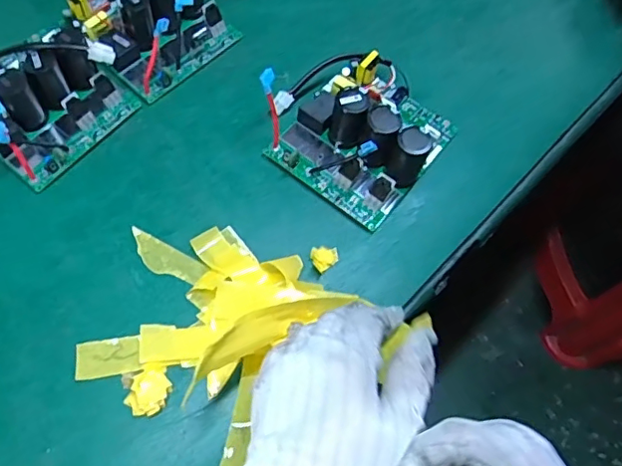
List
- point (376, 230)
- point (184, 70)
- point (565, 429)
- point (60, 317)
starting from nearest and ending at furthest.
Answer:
point (60, 317), point (376, 230), point (184, 70), point (565, 429)

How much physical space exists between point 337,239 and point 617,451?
983 millimetres

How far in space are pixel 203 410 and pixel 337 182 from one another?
0.216 metres

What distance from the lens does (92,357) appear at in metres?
0.410

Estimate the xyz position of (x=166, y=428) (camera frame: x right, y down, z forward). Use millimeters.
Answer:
(-104, 141, 396)

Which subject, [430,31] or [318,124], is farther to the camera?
[430,31]

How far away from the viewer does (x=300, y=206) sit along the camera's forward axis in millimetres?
482

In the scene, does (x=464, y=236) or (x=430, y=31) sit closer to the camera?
(x=464, y=236)

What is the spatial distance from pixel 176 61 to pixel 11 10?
0.183 m

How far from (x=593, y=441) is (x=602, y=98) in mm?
853

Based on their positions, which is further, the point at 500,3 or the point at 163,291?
the point at 500,3

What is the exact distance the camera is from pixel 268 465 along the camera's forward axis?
10.49 inches

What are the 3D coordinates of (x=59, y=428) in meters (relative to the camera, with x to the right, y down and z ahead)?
(-0.180, 0.140, 0.388)

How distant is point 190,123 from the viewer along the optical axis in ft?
1.651

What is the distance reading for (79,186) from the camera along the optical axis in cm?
47.1

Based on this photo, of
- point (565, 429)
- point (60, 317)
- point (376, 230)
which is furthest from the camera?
point (565, 429)

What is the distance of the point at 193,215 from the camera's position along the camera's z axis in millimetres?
466

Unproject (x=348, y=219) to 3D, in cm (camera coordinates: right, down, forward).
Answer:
(3.1, -1.2, 47.6)

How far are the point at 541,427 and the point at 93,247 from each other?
1007 millimetres

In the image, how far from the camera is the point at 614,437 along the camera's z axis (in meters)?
1.149

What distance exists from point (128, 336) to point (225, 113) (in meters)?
0.222

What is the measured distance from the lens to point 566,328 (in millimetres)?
1154

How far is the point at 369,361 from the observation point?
0.298 metres
